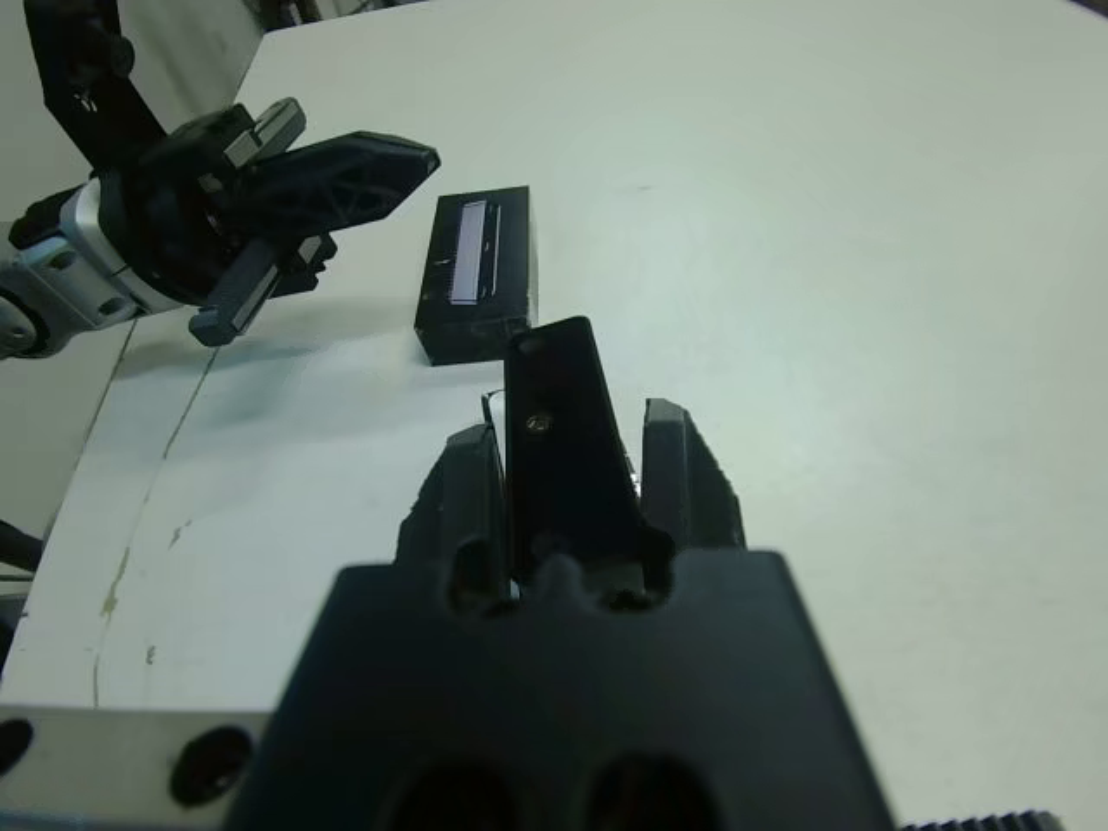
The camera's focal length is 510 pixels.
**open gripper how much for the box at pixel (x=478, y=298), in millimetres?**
57

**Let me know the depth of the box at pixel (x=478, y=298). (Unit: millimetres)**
246

